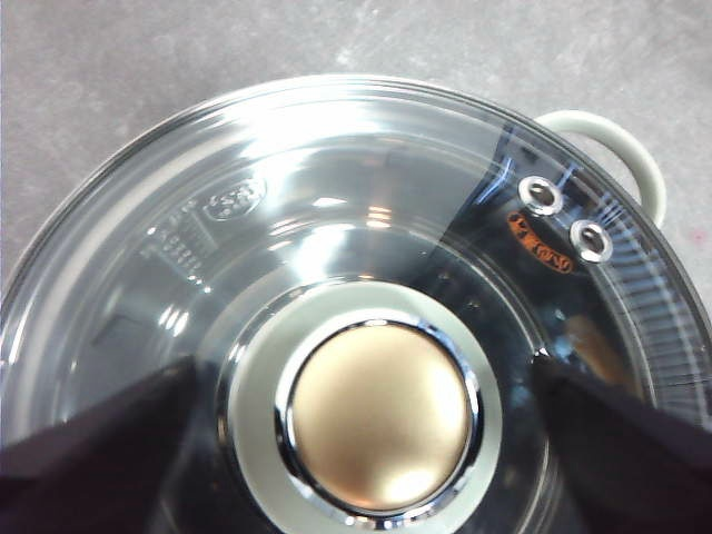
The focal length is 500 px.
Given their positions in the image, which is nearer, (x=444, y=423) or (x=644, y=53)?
(x=444, y=423)

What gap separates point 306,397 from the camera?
0.111 m

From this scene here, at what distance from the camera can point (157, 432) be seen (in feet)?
0.361

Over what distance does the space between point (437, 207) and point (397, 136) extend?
3.1cm

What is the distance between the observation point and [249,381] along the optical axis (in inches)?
4.87

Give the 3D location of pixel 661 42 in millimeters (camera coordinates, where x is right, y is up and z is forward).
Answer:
(223, 169, 380)

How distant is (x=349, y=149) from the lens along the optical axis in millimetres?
191

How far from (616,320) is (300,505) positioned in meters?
0.130

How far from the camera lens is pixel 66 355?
0.169 metres

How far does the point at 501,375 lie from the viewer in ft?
0.602

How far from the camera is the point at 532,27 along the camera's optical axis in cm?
37.6

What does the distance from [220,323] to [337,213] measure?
6.1 cm

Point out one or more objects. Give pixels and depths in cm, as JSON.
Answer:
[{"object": "knob", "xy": [378, 417], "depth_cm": 11.0}]

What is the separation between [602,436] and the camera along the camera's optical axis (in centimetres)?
10.2

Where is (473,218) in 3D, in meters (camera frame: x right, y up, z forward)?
(0.042, 0.019, 0.194)

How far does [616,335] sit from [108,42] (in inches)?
14.34

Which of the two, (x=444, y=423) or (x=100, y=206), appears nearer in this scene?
(x=444, y=423)

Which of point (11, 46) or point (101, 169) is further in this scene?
point (11, 46)
